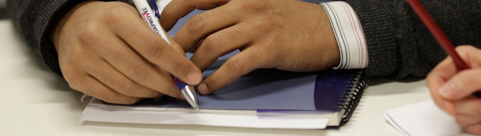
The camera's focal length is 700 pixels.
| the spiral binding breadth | 14 millimetres |
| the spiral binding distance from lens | 543 millimetres |
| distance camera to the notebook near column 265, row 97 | 542 millimetres |
